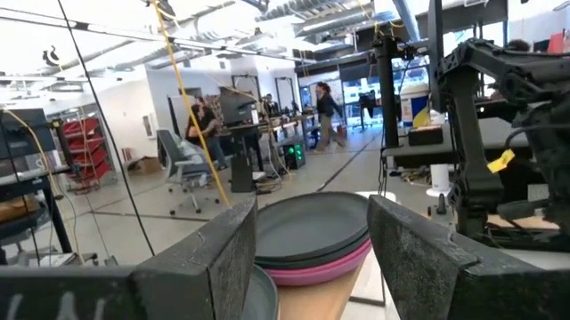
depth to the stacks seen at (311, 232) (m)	0.39
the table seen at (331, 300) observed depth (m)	0.30
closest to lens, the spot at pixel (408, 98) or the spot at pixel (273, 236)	spot at pixel (273, 236)
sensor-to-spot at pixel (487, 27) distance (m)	5.09
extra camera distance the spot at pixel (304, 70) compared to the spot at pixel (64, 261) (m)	3.25
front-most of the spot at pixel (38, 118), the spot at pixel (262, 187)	spot at pixel (38, 118)
